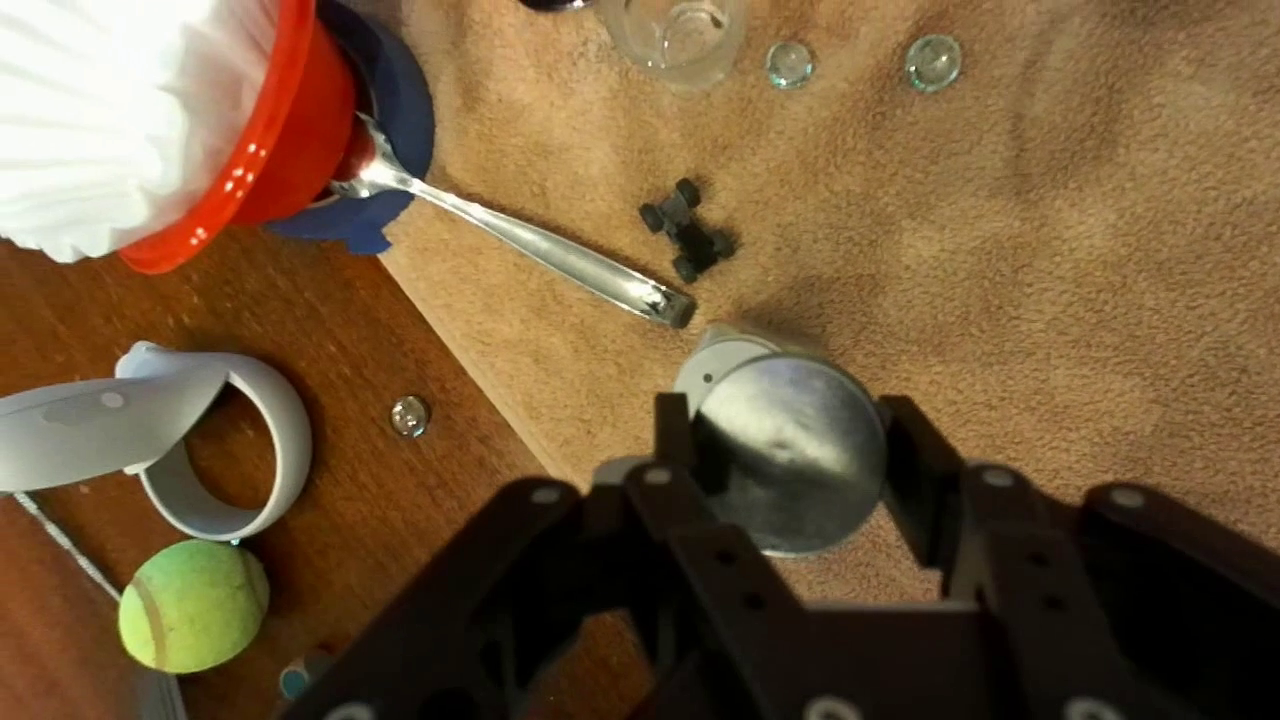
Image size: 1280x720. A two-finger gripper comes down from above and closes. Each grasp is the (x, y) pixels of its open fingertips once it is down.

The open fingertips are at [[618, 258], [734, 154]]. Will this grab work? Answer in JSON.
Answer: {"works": true}

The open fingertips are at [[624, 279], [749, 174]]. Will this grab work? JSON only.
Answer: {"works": false, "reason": "blocked"}

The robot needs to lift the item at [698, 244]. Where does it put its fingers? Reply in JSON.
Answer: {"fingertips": [[628, 163], [726, 321]]}

